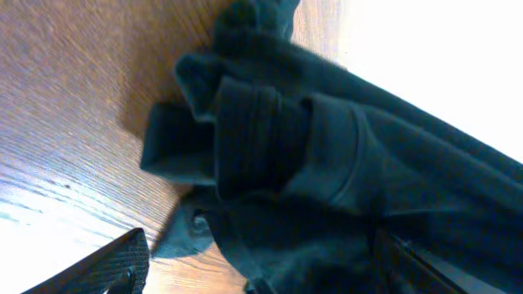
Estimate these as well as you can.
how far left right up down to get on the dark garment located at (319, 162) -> Right 2.4 centimetres / up 2.0 centimetres.
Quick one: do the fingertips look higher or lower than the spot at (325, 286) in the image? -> Higher.
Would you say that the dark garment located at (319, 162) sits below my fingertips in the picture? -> No.
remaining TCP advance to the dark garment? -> 2.2 centimetres.
